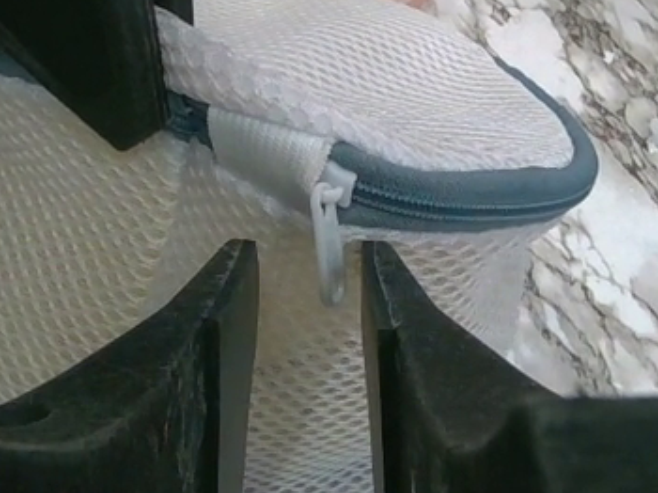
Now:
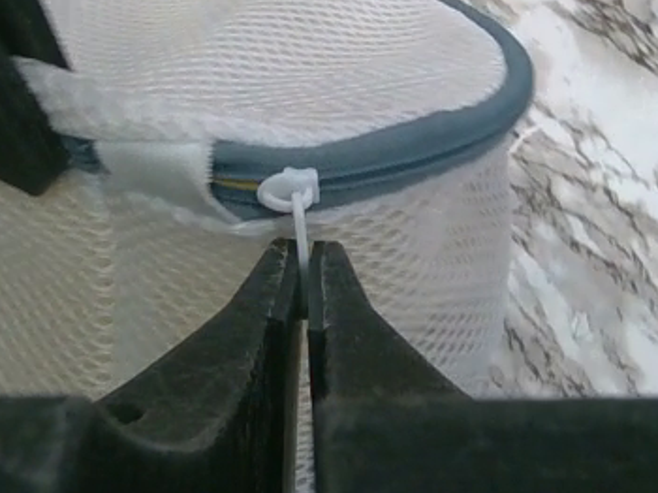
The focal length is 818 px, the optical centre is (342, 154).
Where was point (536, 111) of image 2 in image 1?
hidden
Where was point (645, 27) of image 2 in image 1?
[642, 141]
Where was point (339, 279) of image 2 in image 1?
on the gripper
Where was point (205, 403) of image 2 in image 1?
on the gripper
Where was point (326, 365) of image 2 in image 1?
on the gripper
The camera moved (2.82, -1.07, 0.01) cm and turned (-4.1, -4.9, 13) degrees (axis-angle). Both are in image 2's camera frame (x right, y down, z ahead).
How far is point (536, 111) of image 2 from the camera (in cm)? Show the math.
In image 1: hidden, so can't triangulate
Estimated depth ≈ 34.4 cm
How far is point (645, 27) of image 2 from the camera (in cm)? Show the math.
In image 1: (642, 141)
Lens distortion: small
With the camera's turn undone = (642, 141) rotated by (4.1, 4.9, -13) degrees = (708, 3)
Parallax in x = 708 - 645 = 63 px
Pixels from centre = 708 - 342 = 366 px
Depth = (focal length * move right - pixels from centre * move ahead) / parallax = (818 * 2.82 - 366 * 0.01) / 63 = (2306.76 - 3.66) / 63 = 2303.1 / 63 = 36.6 cm
